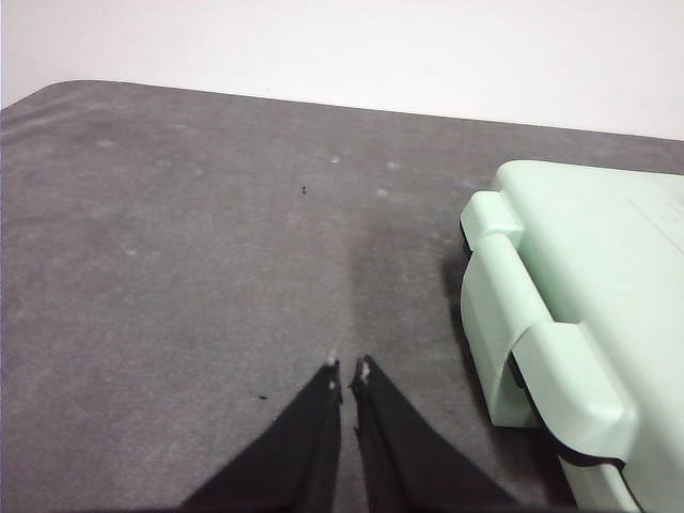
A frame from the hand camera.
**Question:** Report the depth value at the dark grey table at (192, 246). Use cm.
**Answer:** 35.8

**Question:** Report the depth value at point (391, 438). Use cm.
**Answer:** 8.2

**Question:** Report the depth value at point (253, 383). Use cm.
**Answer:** 26.1

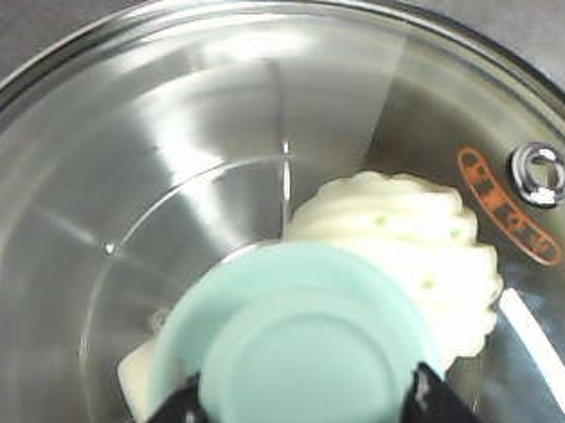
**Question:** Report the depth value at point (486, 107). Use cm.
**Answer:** 17.6

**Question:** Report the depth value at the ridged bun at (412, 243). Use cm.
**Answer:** 19.0

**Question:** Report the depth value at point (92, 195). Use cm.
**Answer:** 18.2

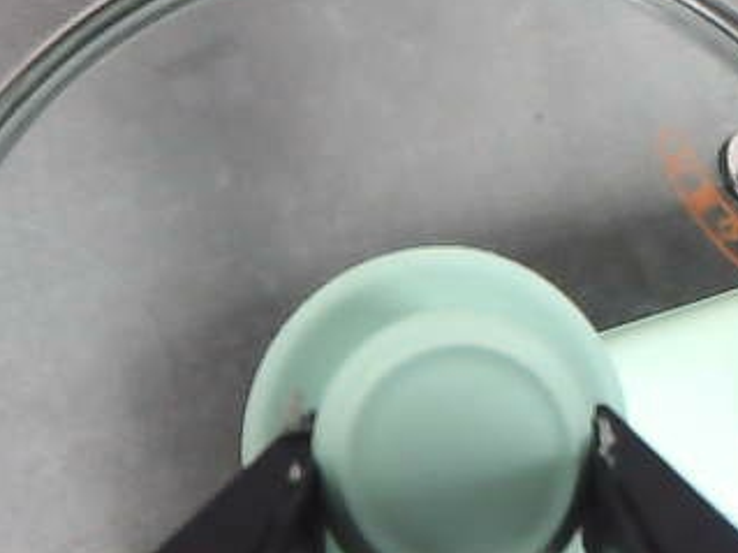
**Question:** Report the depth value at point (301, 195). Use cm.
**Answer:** 37.8

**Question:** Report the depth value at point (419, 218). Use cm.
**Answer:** 37.8

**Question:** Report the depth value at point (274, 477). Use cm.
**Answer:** 10.6

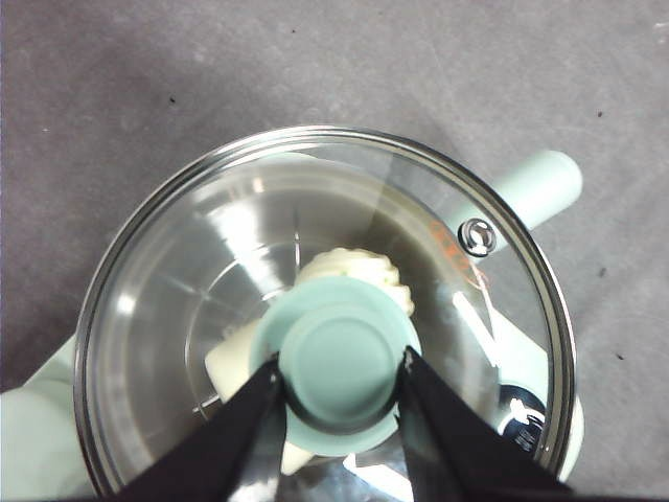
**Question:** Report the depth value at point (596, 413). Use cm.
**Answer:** 33.8

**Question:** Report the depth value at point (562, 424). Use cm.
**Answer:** 14.8

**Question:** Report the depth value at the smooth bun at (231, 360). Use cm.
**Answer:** 18.0

